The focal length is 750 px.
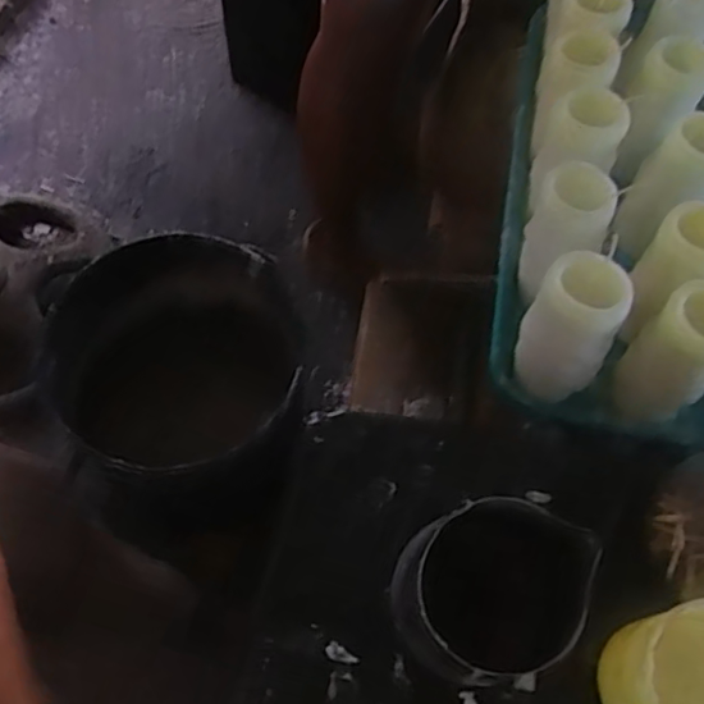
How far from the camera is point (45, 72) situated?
1.72m

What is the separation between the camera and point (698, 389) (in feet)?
1.54

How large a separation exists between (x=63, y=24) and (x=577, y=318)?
1.80 m

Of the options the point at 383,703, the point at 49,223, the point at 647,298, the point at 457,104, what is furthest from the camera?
the point at 49,223

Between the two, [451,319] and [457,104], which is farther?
[457,104]

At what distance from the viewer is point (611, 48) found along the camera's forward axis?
54.8 centimetres

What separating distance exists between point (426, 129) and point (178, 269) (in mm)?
501

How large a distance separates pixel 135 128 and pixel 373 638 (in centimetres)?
150.6

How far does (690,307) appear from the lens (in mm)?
442

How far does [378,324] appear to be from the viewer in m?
1.24

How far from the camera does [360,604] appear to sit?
428mm

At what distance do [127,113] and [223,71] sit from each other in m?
0.28

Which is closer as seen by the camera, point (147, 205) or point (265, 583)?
point (265, 583)

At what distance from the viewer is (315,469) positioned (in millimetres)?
461

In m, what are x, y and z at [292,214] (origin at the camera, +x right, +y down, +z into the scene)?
(-0.123, -0.284, 1.545)

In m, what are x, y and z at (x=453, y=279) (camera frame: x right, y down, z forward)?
(0.156, -0.111, 1.150)

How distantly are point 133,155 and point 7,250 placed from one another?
344 millimetres

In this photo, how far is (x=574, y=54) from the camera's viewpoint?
0.55 meters

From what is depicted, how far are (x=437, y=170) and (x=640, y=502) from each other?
106.2cm

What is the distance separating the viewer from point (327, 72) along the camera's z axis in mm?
1216

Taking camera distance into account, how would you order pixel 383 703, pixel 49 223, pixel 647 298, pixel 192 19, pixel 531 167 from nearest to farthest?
1. pixel 383 703
2. pixel 647 298
3. pixel 531 167
4. pixel 49 223
5. pixel 192 19

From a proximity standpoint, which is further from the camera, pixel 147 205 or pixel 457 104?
pixel 147 205

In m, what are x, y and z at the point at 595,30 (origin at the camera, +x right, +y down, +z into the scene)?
(0.184, -0.244, 0.566)
